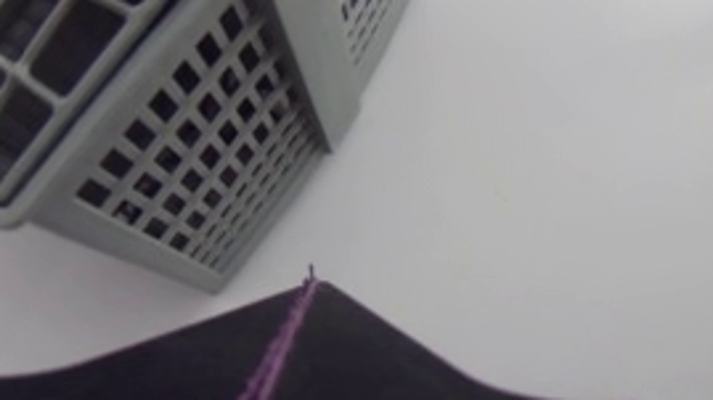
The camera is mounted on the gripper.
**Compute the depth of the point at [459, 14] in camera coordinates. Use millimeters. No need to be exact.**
around 220 mm

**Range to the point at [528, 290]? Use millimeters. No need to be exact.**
around 191 mm

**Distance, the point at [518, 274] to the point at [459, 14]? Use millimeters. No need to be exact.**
around 100 mm

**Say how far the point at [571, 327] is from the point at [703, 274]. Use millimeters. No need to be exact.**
around 53 mm

